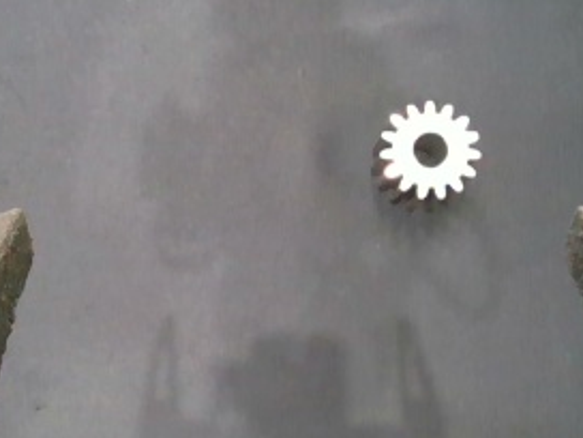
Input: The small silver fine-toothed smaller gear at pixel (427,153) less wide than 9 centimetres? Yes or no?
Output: yes
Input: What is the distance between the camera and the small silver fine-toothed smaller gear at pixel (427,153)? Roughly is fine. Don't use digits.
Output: thirty centimetres
